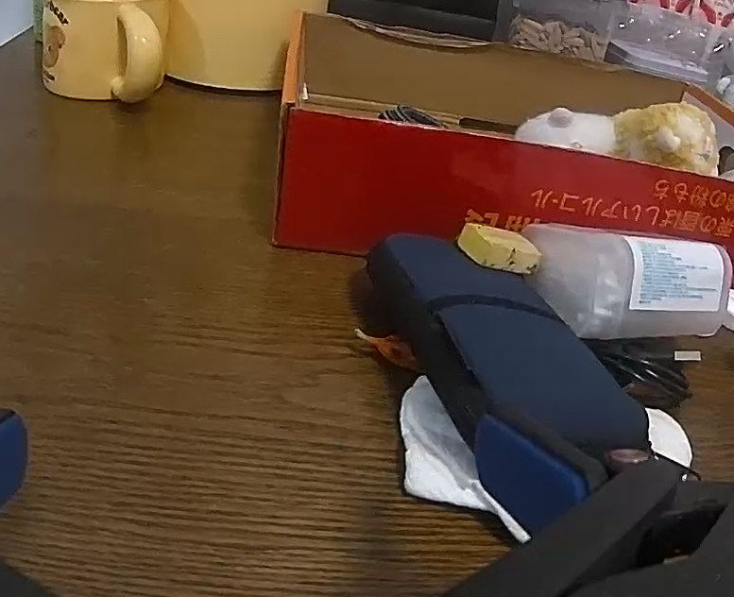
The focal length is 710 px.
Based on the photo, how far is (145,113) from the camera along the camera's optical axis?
1.513ft

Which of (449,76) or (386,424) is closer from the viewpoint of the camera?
(386,424)

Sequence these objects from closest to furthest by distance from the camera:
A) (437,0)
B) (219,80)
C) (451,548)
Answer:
(451,548) < (219,80) < (437,0)

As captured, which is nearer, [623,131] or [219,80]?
[623,131]

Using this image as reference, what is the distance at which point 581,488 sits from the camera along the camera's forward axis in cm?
10.7

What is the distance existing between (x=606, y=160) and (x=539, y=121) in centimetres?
13.4

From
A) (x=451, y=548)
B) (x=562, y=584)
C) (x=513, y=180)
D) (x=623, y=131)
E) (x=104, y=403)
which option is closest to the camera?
(x=562, y=584)

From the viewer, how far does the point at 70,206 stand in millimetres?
337

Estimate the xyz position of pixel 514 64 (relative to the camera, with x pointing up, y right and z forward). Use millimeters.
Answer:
(175, 117, 512)

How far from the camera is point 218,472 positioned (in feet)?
0.703

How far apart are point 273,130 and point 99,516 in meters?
0.325

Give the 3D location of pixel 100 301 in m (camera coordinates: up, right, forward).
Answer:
(-0.002, -0.109, 0.277)

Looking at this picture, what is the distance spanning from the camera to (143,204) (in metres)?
0.352

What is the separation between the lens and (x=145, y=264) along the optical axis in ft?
1.004

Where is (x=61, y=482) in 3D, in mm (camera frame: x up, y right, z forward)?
(-58, -91, 197)

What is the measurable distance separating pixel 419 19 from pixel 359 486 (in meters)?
0.532

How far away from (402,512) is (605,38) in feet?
1.870

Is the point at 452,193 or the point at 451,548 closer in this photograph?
the point at 451,548

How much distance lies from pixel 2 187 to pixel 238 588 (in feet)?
0.881

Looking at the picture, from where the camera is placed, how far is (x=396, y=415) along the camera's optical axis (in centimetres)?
25.3

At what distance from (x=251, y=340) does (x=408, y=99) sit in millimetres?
311

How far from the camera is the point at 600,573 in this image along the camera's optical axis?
0.078 meters

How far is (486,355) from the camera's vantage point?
0.739 feet
